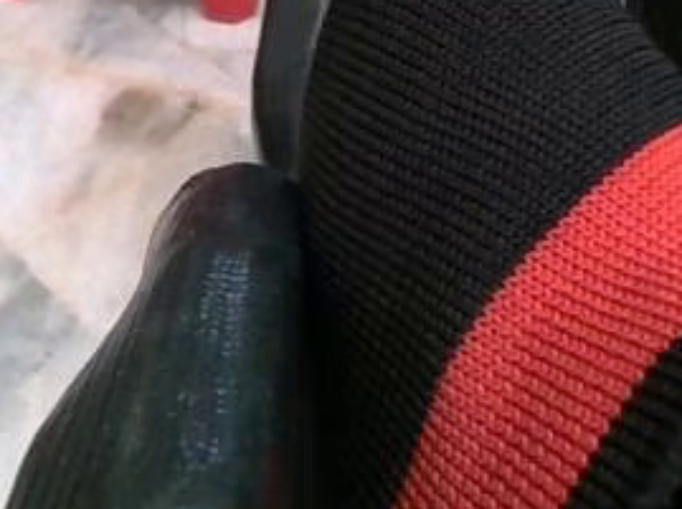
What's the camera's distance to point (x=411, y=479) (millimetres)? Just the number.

66

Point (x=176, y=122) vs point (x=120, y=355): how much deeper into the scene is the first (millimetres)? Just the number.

1097

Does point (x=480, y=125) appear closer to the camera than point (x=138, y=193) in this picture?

Yes

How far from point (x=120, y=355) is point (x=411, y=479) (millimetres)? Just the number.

20

